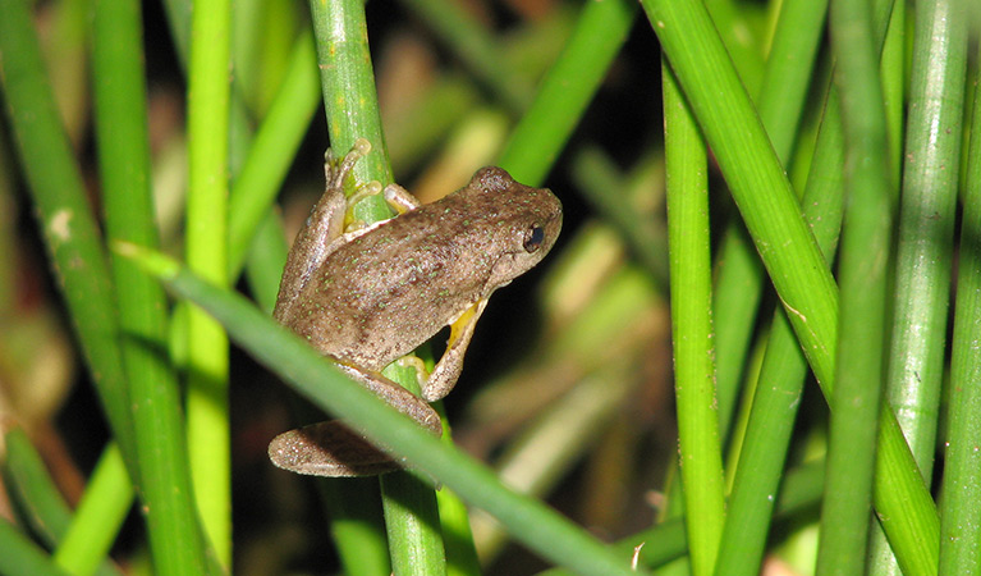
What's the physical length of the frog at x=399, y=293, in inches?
1.7 in
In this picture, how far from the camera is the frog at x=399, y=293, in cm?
13.5 cm
